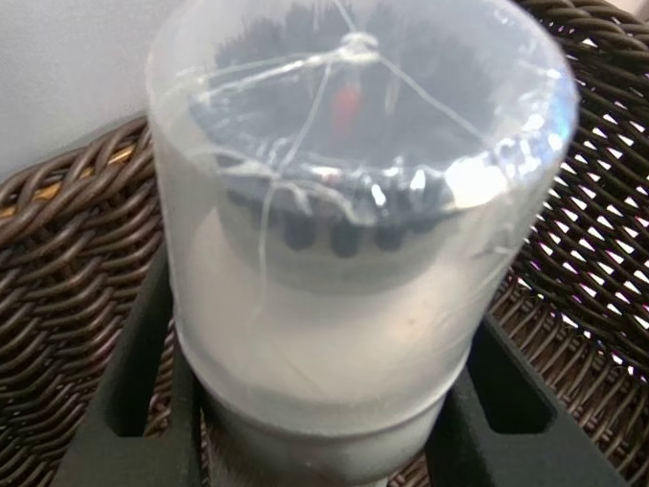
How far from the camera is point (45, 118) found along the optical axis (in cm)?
13.7

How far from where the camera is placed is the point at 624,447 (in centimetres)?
22.6

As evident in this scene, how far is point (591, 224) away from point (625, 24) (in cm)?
6.8

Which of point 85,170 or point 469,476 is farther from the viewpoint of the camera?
point 85,170

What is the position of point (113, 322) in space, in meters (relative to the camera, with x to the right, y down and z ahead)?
(-0.060, 0.022, 0.169)

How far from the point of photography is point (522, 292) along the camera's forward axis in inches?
10.30

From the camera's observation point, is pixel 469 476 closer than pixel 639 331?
Yes

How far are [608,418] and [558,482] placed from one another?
0.581 ft

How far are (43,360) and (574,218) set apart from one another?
192 mm

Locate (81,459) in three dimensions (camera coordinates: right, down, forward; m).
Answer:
(-0.030, 0.027, 0.072)

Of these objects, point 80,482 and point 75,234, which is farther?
point 75,234

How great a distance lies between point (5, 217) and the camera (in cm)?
12.7

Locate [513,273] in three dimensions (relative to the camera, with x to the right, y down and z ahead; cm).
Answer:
(7.6, 1.3, 26.5)

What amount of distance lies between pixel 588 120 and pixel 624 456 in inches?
4.60

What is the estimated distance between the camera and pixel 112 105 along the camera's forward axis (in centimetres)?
14.9

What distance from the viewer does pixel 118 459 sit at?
72mm

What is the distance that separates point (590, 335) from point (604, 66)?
0.101 m

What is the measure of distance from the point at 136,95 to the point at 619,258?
180 millimetres

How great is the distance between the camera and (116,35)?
13.7 centimetres

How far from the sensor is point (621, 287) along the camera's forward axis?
9.35 inches

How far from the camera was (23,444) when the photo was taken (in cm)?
17.1

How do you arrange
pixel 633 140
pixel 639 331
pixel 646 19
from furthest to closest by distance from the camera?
pixel 646 19 > pixel 639 331 > pixel 633 140

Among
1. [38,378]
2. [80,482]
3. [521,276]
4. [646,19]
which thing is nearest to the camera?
[80,482]
